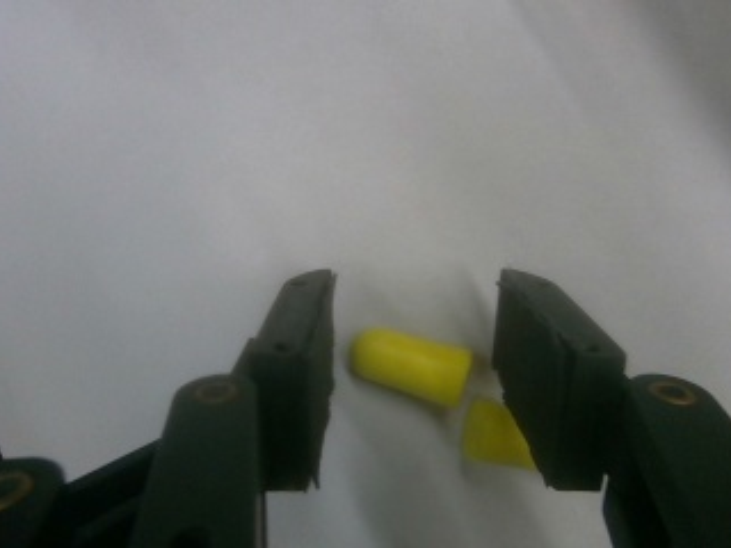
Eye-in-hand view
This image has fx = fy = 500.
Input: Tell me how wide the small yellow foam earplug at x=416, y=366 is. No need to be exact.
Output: 1cm
